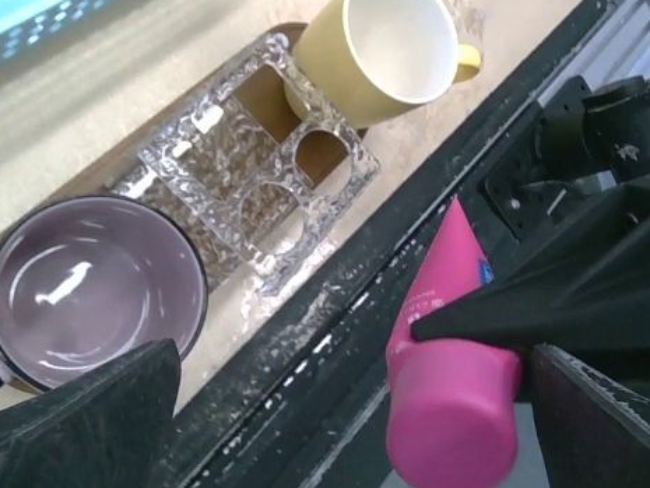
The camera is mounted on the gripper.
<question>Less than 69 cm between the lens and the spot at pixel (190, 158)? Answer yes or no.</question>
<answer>Yes</answer>
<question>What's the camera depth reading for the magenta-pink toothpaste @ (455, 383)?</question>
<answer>12.5 cm</answer>
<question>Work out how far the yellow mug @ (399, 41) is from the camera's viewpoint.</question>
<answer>37.1 cm</answer>
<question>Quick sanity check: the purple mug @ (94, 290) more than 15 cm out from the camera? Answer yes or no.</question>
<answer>Yes</answer>
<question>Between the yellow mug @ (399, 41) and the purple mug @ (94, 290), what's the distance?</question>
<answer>23.0 cm</answer>
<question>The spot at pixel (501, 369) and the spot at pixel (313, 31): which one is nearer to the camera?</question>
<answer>The spot at pixel (501, 369)</answer>
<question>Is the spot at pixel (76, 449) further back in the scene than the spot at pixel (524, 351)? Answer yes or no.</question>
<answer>No</answer>
